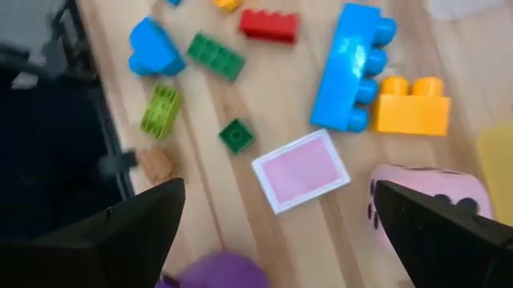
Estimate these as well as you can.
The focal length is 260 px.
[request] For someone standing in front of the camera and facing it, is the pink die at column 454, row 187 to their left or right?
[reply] left
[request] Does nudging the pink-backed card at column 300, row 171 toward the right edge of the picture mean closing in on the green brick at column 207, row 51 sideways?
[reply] no
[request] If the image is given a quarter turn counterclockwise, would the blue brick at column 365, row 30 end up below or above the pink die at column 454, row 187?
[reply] below
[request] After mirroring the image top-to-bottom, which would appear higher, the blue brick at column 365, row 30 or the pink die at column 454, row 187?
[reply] the pink die
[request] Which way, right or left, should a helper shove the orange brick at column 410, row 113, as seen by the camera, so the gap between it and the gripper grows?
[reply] right
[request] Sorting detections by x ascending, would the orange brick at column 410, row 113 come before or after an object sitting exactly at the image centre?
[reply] after
